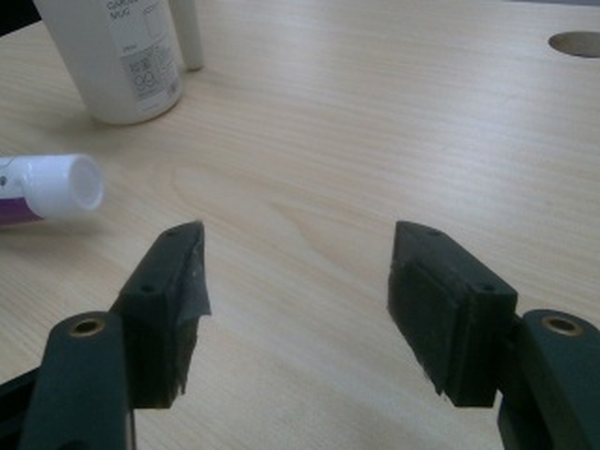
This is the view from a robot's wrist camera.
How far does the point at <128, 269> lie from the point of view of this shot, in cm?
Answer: 17.9 cm
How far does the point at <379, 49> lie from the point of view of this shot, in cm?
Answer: 32.4 cm
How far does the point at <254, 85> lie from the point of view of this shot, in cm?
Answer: 29.7 cm
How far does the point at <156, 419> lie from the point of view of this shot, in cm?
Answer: 13.1 cm
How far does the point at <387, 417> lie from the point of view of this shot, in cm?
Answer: 13.1 cm
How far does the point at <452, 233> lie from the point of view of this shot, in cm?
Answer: 18.1 cm
